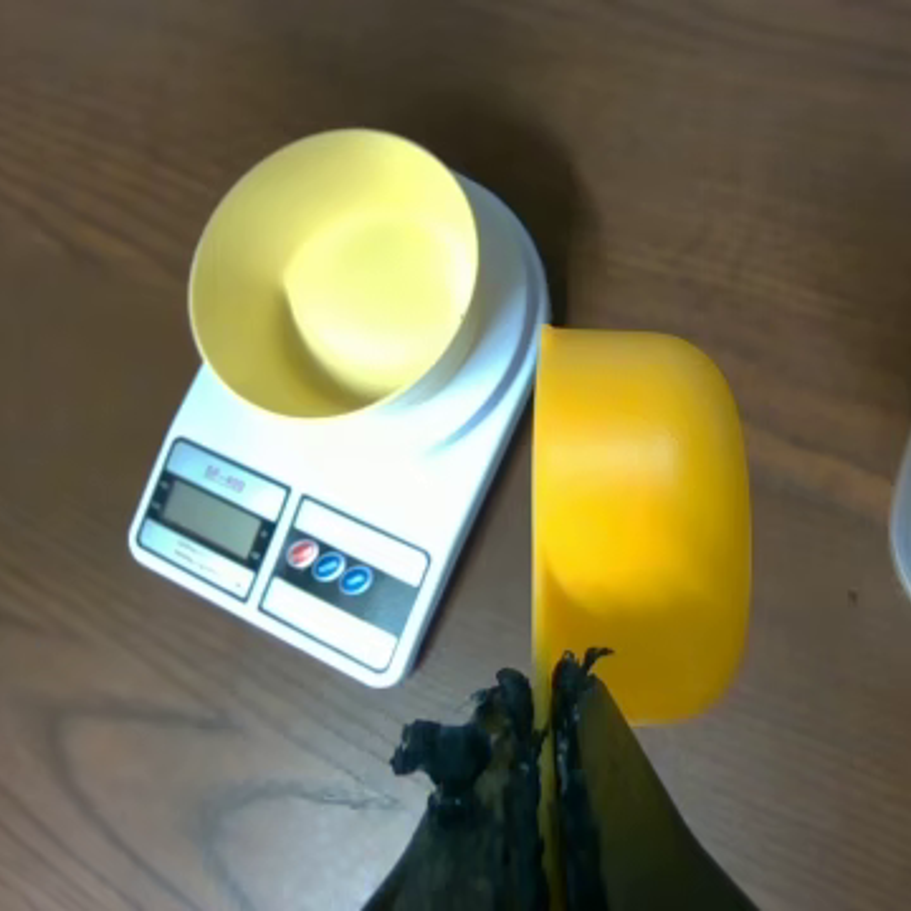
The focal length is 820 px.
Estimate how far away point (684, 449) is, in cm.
11.5
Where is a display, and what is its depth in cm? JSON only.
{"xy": [208, 517], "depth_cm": 37.5}
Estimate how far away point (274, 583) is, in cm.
36.2
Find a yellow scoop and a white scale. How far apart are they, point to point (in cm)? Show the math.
Yellow scoop: pixel (641, 492), depth ≈ 11.3 cm
White scale: pixel (304, 520), depth ≈ 36.1 cm
Offset in the image plane ≈ 11.3 cm
Depth offset = 36.1 - 11.3 = 24.8 cm
Distance = √(offset in the image plane² + depth offset²) = √(11.3² + 24.8²) = 27.3 cm
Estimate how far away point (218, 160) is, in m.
0.44
